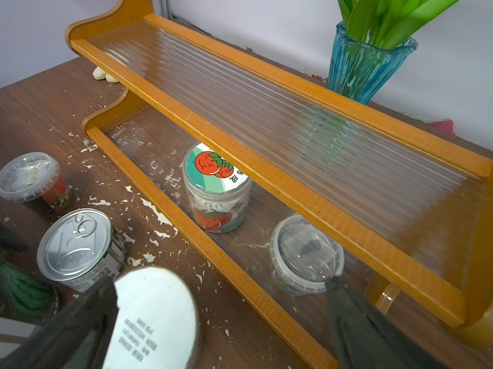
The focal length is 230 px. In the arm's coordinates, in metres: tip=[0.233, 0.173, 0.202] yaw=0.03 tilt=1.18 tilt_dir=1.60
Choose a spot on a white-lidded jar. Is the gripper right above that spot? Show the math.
White-lidded jar: pixel (156, 315)
Going straight down, the gripper lands at: (217, 342)
Gap right in the image ≈ -0.047 m
Gap up in the image ≈ 0.006 m
Image right, in the arm's axes = (cos(yaw), sin(yaw)) = (cos(0.03), sin(0.03)) = (1.000, 0.030)
Image up, in the arm's axes = (-sin(yaw), cos(yaw)) = (-0.030, 1.000)
Move = gap right × image right + gap up × image up = -0.047 × (1.000, 0.030) + 0.006 × (-0.030, 1.000) = (-0.047, 0.005) m
Goal = tip + move = (0.233, 0.173) + (-0.047, 0.005) = (0.186, 0.178) m
Distance to move = √((-0.047)² + 0.005²) = 0.047 m
Lined up (within 0.02 m)? 0.047 ≥ 0.02, so no
